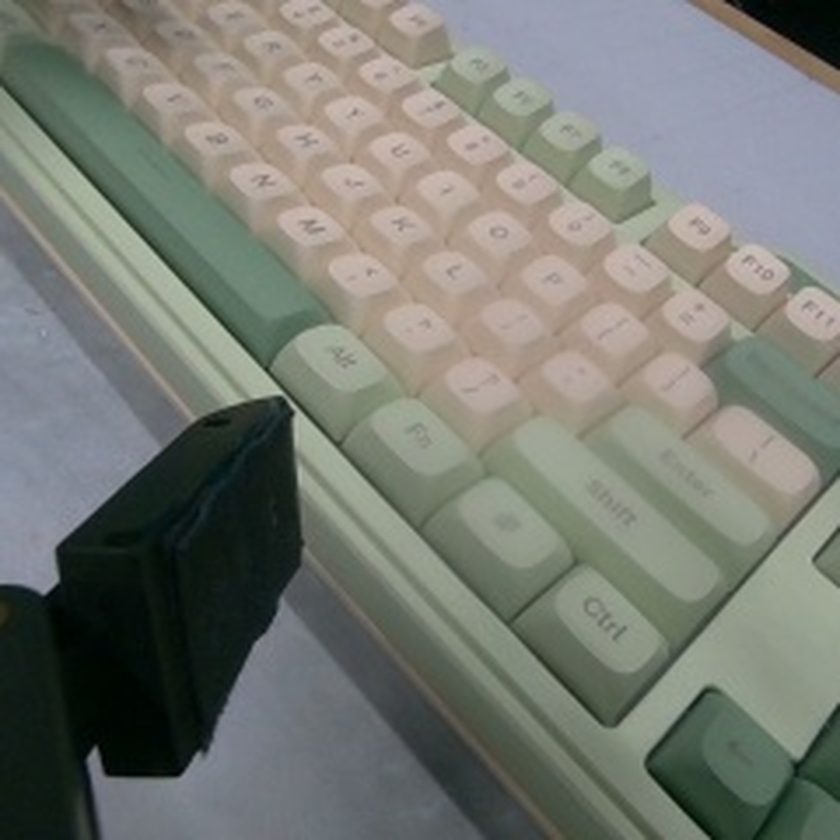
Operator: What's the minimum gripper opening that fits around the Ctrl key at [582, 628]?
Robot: 2.2 centimetres
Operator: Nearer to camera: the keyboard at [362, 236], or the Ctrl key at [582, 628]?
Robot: the Ctrl key
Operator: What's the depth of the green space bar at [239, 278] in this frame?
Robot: 15.8 centimetres
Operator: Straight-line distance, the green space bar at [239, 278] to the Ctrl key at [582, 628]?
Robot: 9.9 centimetres
